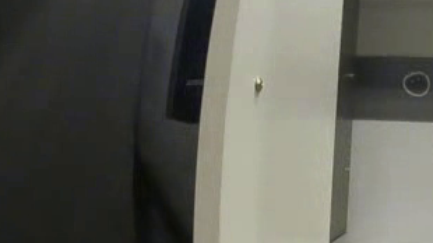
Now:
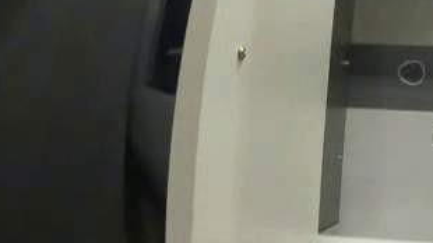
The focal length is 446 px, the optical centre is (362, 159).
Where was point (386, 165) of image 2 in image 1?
[392, 176]
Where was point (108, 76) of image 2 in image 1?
[114, 87]
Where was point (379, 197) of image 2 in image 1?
[386, 208]
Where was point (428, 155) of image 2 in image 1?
out of view
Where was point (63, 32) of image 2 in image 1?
[69, 45]
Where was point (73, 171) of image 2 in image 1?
[82, 182]
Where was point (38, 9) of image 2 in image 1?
[43, 22]
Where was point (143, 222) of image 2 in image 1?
[151, 232]
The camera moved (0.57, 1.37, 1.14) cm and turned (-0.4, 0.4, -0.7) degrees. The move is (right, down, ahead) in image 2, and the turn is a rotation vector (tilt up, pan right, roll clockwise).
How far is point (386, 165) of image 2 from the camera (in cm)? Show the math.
Match in image 1: (392, 176)
Lens distortion: small
Without the rotation = (392, 176) rotated by (0.4, -0.4, 0.7) degrees = (389, 173)
Disparity in y = 173 - 165 = 8 px, too small to triangulate
Depth by eye ≈ 68.0 cm
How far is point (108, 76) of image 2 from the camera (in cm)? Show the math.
Match in image 1: (114, 87)
Lens distortion: too large to triangulate
Depth by eye ≈ 79.4 cm
